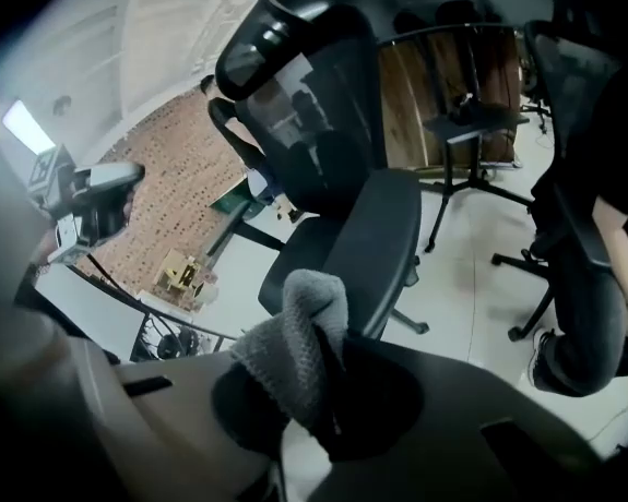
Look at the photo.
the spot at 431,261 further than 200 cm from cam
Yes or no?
no
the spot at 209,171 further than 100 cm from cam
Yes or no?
yes
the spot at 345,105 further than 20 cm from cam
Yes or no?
yes
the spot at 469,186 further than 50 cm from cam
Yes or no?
yes
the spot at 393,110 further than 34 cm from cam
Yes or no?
yes
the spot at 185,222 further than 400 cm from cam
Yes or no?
no
